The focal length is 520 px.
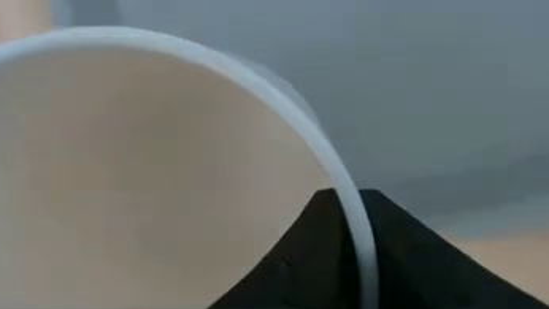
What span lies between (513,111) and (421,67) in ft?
0.118

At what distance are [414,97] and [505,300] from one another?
0.135 m

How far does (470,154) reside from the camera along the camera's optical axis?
18.4 cm

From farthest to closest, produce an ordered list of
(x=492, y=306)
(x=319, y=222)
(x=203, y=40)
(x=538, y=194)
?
(x=203, y=40) → (x=538, y=194) → (x=319, y=222) → (x=492, y=306)

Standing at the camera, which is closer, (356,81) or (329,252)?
(329,252)

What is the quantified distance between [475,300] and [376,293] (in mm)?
24

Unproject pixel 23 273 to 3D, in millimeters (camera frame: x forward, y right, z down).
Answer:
(125, -58, 28)

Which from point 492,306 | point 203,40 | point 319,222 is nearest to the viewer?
point 492,306

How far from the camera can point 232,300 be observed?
2.56 inches

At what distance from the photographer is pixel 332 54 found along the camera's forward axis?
197 mm

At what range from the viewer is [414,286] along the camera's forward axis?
67 mm

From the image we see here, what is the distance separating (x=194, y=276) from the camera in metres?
0.141

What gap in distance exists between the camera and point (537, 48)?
0.560ft

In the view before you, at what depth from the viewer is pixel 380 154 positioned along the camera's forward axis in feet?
0.641

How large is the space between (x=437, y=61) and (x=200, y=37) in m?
0.097

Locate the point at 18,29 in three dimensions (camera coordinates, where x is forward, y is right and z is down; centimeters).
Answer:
(25.2, -12.3, -6.1)

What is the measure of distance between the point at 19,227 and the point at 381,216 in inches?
3.34

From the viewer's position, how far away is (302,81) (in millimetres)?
203

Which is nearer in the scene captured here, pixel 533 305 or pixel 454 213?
pixel 533 305

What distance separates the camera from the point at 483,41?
0.177 m

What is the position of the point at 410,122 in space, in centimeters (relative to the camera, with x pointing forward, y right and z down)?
(19.0, 5.1, -1.2)

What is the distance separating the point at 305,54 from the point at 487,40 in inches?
2.68

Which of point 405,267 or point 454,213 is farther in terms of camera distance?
point 454,213
